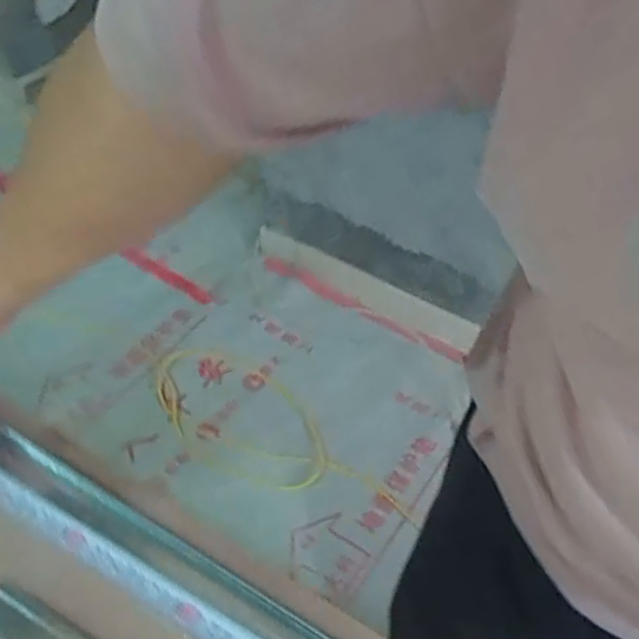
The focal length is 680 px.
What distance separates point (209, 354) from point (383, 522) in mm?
560

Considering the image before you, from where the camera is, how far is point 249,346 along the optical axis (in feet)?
5.224

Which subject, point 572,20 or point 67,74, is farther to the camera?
point 67,74

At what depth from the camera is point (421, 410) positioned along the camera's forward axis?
1499 millimetres

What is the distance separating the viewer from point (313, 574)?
1.200 meters

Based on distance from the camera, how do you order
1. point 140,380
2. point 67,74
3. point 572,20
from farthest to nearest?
1. point 140,380
2. point 67,74
3. point 572,20

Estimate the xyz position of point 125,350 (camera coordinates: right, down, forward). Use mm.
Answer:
(-445, 88, 1546)

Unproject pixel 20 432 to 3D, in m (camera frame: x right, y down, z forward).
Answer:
(-0.241, 0.095, 0.529)

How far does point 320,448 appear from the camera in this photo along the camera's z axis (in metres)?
1.434

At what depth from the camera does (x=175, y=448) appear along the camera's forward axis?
138.7 cm

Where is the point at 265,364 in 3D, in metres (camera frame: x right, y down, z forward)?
(-0.126, 0.122, 1.569)

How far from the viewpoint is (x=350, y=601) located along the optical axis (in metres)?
1.162

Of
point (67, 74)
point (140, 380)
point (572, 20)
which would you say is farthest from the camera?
point (140, 380)

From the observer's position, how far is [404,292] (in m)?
1.616

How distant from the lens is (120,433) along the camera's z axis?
1.401 meters

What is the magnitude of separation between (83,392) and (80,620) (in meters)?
1.095

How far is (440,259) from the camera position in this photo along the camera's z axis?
1.604 metres

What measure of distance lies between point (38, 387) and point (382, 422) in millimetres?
753

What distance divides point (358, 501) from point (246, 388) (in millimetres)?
370

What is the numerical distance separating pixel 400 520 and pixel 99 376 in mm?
732

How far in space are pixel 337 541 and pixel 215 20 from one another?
1.116m
